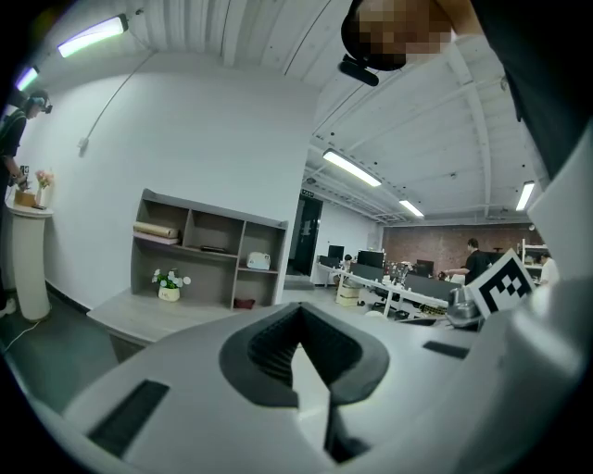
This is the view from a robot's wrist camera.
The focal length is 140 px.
Query: What's the extra depth of the point at (341, 180) beyond the point at (308, 169)?
Result: 0.41 m
Query: Tell me the distance from the viewpoint to the point at (172, 215).
Result: 0.64 m
Query: Which has the larger depth value, the point at (401, 216) or the point at (221, 244)?
Result: the point at (401, 216)
Query: What is the depth value of the point at (402, 185)?
Result: 2.62 m
Query: Can you tell how far the point at (340, 241) is from the camera?
Result: 4.31 m
